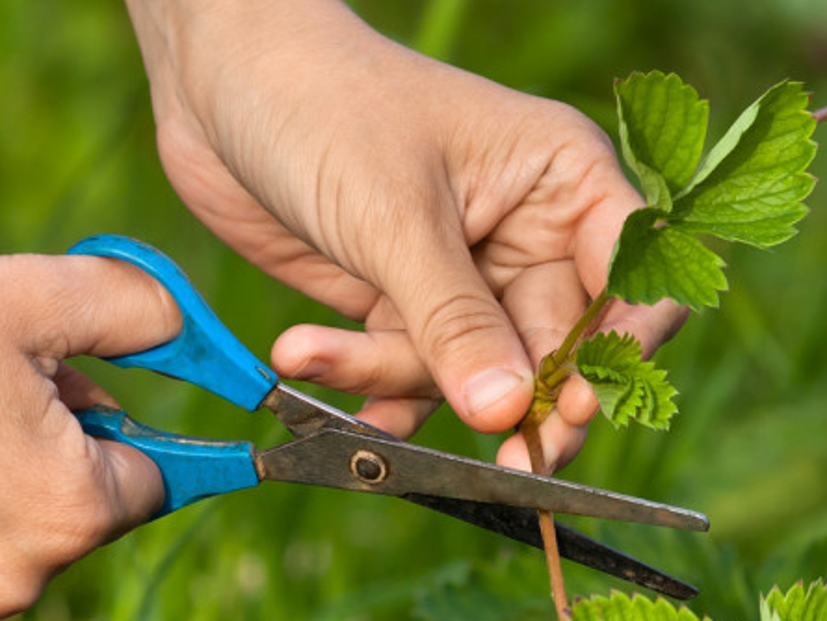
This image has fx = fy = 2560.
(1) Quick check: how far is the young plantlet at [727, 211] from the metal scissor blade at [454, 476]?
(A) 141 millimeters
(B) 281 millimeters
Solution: (A) 141 millimeters
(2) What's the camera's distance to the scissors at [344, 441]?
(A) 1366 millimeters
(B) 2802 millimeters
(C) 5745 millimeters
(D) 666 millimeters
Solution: (D) 666 millimeters
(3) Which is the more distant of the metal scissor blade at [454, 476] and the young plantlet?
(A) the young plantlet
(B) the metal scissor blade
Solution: (B) the metal scissor blade
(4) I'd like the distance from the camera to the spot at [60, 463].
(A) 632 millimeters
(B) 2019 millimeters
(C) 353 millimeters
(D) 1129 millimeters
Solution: (A) 632 millimeters
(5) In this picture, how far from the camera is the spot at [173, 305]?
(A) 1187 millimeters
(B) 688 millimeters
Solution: (B) 688 millimeters
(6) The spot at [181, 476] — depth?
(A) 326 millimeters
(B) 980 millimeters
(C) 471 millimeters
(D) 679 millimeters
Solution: (D) 679 millimeters
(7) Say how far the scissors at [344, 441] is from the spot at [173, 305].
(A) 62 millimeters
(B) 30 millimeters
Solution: (A) 62 millimeters
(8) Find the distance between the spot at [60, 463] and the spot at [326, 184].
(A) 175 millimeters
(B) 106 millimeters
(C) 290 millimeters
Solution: (B) 106 millimeters
